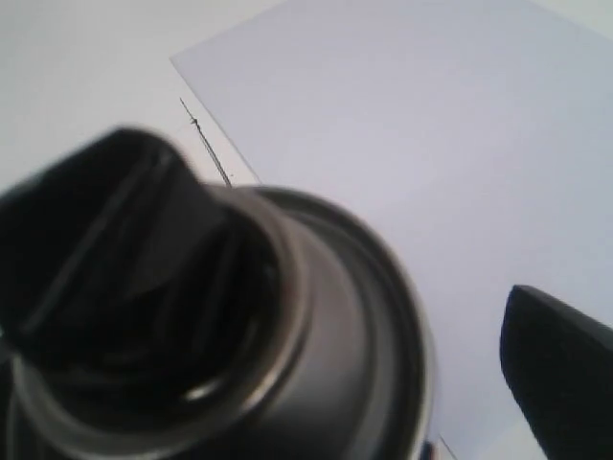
From the lens, the spot at <610, 236> is about 21.0 centimetres away.
Seen from the camera, of the spot at <574, 287> and the spot at <403, 180> the further one is the spot at <403, 180>.
The z-distance from the camera to the spot at <579, 78> is 26.7 centimetres.
The camera is separated from the spot at <460, 287> by 20.7 centimetres.
The spot at <403, 180> lies at a distance from the spot at <610, 236> of about 9.4 centimetres.
The straight-line distance between the spot at <565, 39> and the spot at <579, 78> is 3.5 centimetres.
